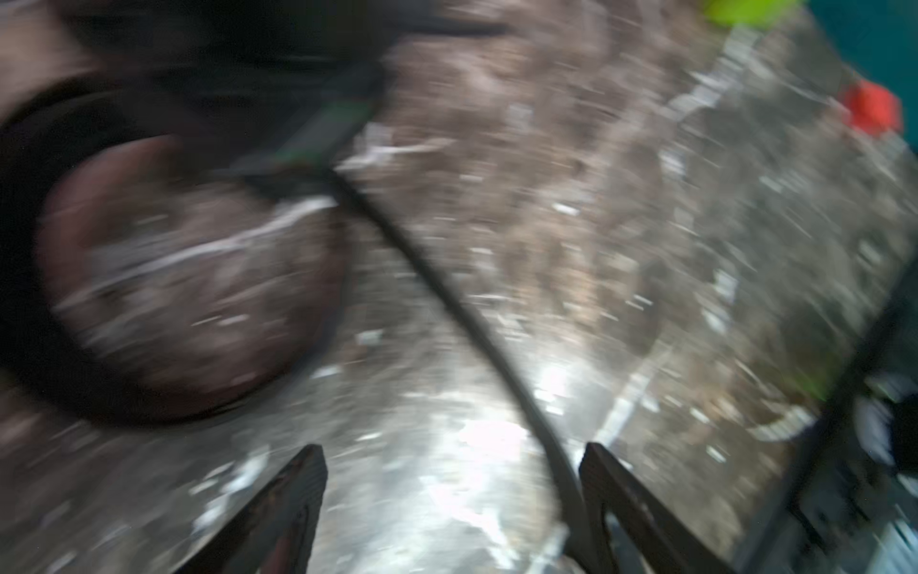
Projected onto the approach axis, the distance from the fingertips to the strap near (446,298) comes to 10.8 centimetres.
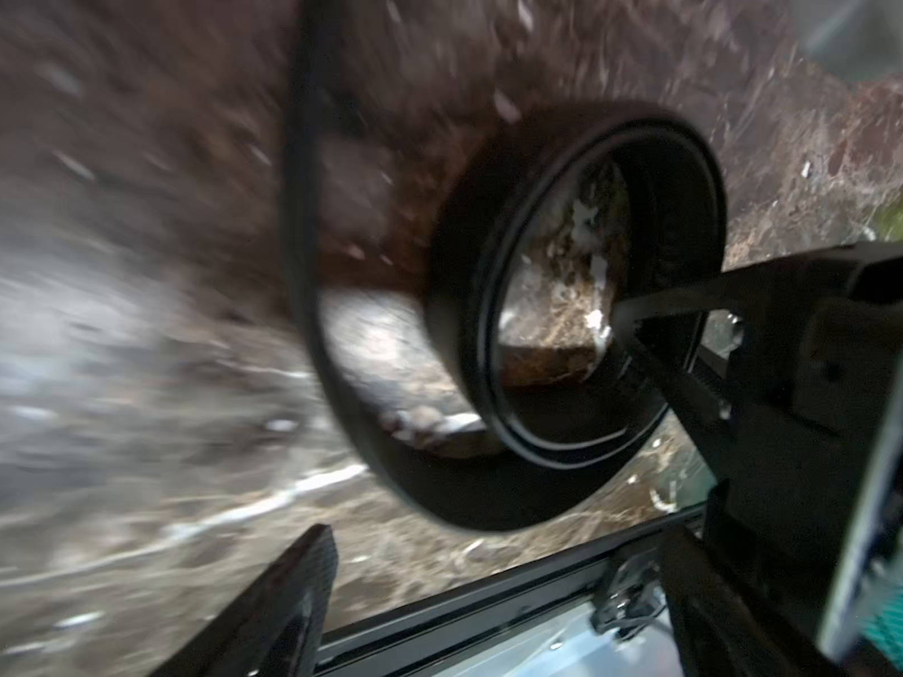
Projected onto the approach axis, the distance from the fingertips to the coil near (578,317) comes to 7.9 centimetres.
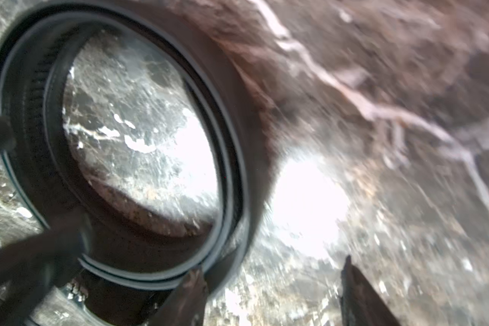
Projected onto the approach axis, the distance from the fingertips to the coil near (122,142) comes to 8.2 centimetres.
